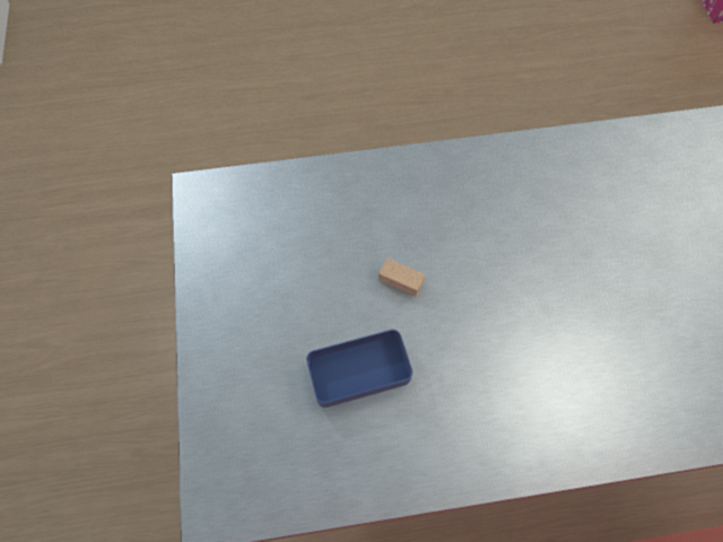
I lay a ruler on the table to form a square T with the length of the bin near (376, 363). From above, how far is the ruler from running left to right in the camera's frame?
Approximately 74°.
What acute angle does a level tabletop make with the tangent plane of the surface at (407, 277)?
Approximately 0°.
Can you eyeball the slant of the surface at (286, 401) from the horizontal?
Approximately 0°.
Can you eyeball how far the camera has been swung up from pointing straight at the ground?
Approximately 25°.
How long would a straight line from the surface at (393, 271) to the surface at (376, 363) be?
Approximately 16 centimeters.
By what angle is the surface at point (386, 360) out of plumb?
Approximately 90°.
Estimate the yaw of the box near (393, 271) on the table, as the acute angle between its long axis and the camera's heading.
Approximately 65°.
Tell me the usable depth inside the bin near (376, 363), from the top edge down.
Approximately 3 centimeters.
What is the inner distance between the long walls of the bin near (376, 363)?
Approximately 8 centimeters.
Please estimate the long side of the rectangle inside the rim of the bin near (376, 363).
Approximately 16 centimeters.
